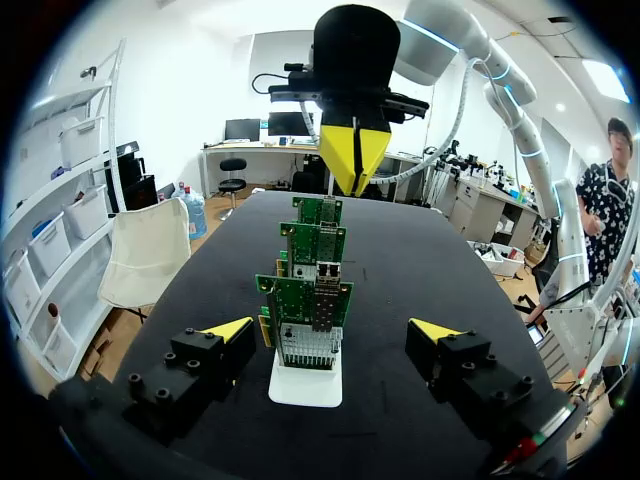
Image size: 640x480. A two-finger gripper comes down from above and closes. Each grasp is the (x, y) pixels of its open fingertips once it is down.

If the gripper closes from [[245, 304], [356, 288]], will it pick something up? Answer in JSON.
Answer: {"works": true}

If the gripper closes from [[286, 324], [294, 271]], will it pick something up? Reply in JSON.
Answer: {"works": true}

